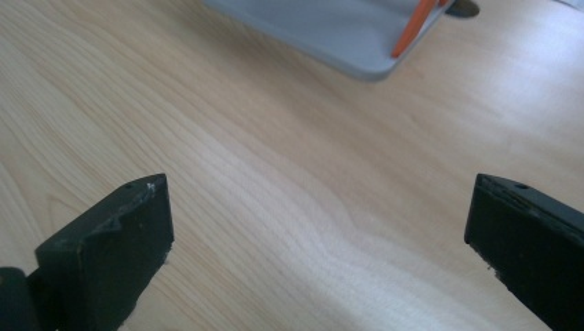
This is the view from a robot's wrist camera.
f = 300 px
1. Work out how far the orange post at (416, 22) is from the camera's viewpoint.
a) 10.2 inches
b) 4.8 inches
a
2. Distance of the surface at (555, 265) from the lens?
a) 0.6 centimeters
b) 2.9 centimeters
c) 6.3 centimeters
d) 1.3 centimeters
c
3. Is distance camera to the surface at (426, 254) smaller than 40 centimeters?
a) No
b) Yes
b
